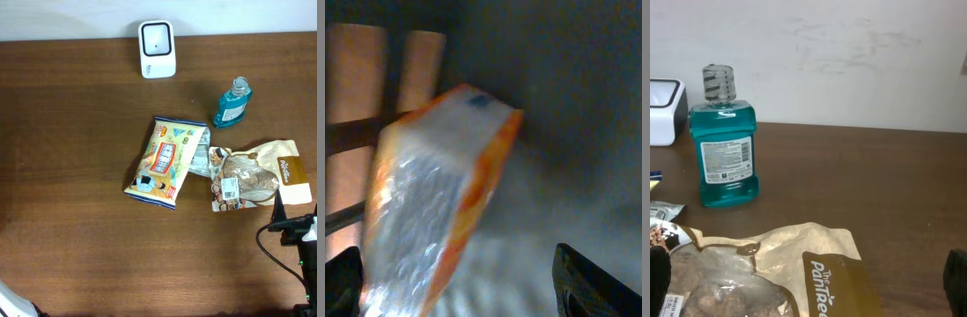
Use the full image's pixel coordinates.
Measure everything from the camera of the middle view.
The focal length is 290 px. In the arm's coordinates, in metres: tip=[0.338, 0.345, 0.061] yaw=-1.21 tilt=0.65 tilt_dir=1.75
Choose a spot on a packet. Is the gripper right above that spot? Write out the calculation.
Packet: at (432, 198)
Where the gripper would land: (456, 260)
Offset right in the image ≈ 0.004 m
Offset up in the image ≈ 0.030 m
Image right, in the arm's axes = (cos(yaw), sin(yaw)) = (cos(-1.21), sin(-1.21)) = (0.353, -0.936)
Image up, in the arm's axes = (-sin(yaw), cos(yaw)) = (0.936, 0.353)
Move = offset right · image right + offset up · image up = 0.004 · (0.353, -0.936) + 0.030 · (0.936, 0.353) = (0.029, 0.007) m
New position = tip + move = (0.338, 0.345) + (0.029, 0.007) = (0.367, 0.352) m
Distance to move = √(0.029² + 0.007²) = 0.030 m
Lined up (within 0.02 m)? 0.030 ≥ 0.02, so no
